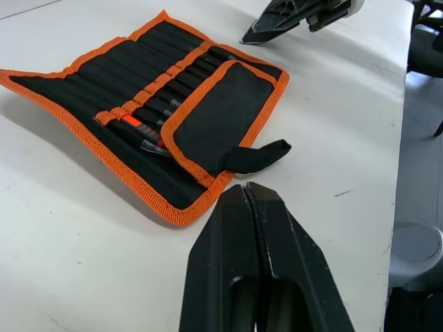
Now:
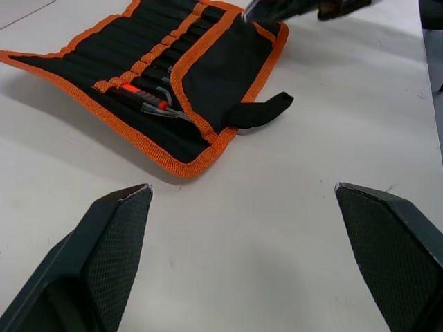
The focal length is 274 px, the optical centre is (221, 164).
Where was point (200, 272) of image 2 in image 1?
[183, 231]
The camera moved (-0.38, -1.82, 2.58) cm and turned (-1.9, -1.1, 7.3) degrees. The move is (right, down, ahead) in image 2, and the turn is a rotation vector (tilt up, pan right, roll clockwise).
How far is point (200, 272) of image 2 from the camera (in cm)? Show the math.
Match in image 1: (183, 231)
Lens distortion: small
Without the rotation = (183, 231) rotated by (1.9, 1.1, -7.3) degrees = (197, 225)
Parallax in y = 225 - 272 = -47 px
Pixels from centre = 225 - 164 = 61 px
Depth = (focal length × move down - pixels from centre × move ahead) / parallax = (274 × (-1.82) - 61 × 2.58) / (-47) = (-498.68 - 157.38) / (-47) = -656.06 / (-47) = 14.0 cm
